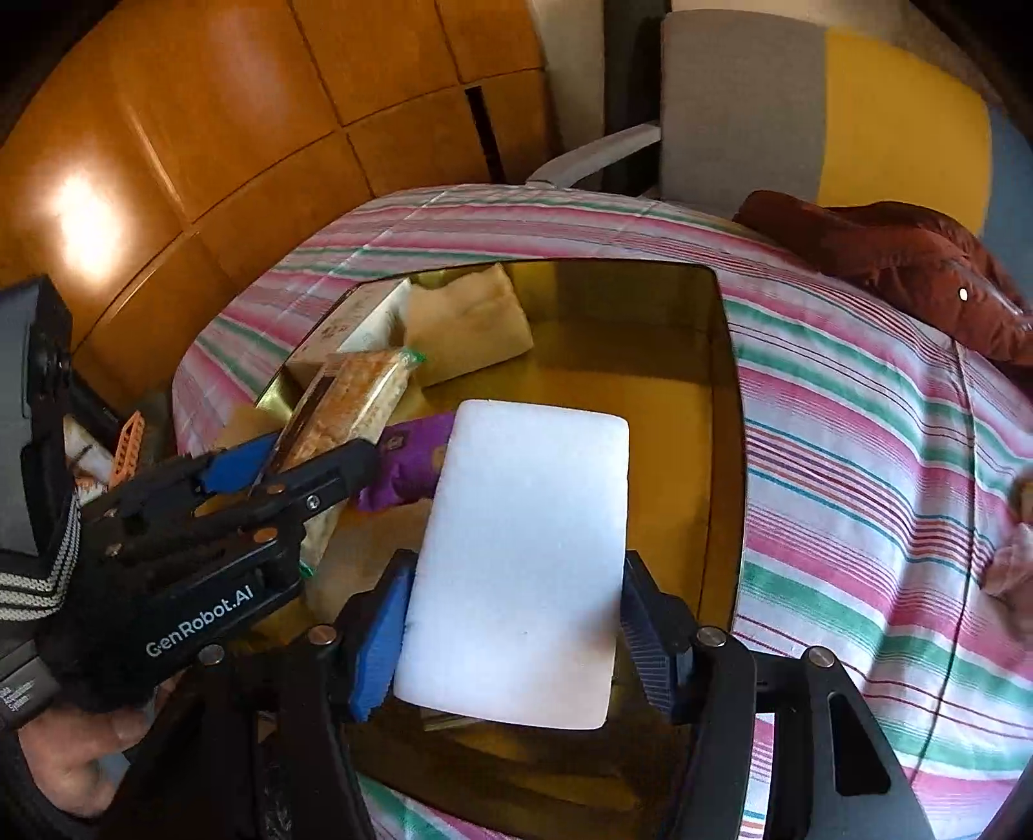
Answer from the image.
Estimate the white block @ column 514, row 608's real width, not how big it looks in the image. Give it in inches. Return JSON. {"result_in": 2.2}
